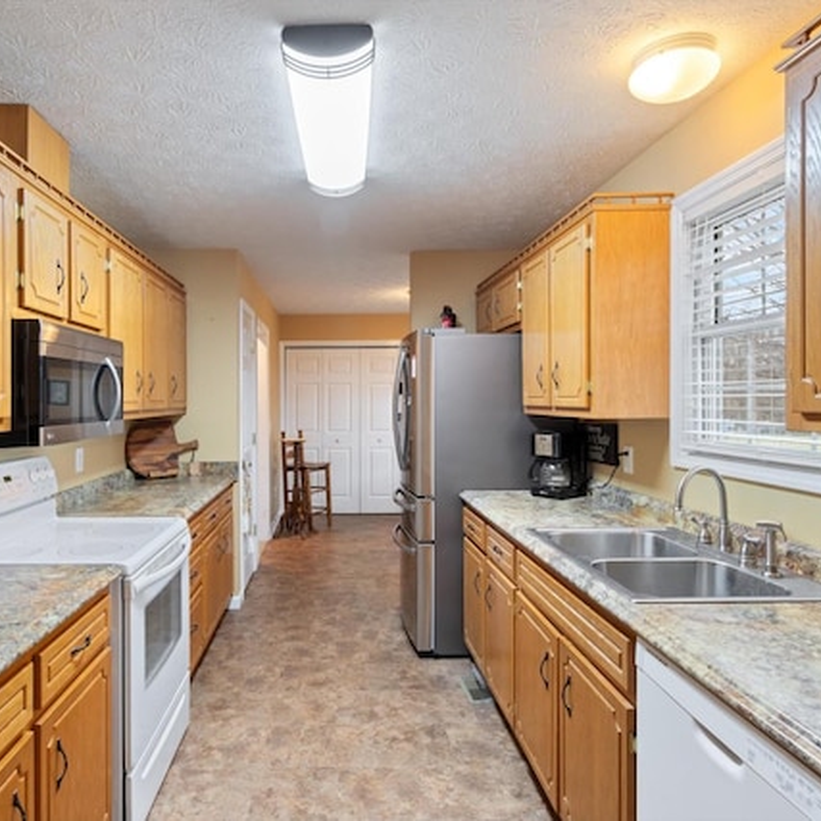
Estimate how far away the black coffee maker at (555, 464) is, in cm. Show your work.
Edges: (558, 420), (558, 499)
True span ≈ 38.7 cm
Span in pixels = 499 - 420 = 79 px
Focal length ≈ 580 px
Distance = focal length × true span / span in pixels = 580 × 38.7 / 79 = 284.1 cm
